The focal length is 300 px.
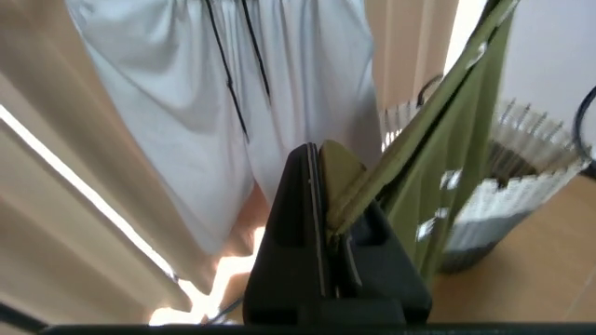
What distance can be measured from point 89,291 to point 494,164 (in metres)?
1.146

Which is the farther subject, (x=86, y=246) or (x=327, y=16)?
(x=86, y=246)

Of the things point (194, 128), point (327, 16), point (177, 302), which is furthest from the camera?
point (177, 302)

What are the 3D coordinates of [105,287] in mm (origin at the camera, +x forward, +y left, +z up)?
(725, 456, -290)

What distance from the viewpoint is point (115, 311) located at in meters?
0.790

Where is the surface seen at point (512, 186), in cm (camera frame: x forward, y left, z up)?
(62.0, -44.8, -4.0)

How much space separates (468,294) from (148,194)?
36.46 inches

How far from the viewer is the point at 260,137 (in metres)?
0.470

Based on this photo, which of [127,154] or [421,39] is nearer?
[127,154]

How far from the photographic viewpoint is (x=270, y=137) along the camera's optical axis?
466 mm

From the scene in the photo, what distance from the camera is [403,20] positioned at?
88.5cm

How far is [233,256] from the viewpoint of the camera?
3.388 feet

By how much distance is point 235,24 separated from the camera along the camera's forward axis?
0.342 metres

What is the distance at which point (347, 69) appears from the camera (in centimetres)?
33.8

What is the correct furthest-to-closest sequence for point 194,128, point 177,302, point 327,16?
point 177,302, point 194,128, point 327,16

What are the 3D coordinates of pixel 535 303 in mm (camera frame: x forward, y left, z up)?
(850, -678, -388)

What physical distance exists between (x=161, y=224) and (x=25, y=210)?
0.259 m

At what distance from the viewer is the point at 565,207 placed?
1.033m

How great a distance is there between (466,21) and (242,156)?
43.32 inches

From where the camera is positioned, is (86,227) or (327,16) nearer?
(327,16)

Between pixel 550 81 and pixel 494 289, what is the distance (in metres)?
0.765

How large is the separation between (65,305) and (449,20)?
1396 mm

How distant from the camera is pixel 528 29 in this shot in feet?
3.351
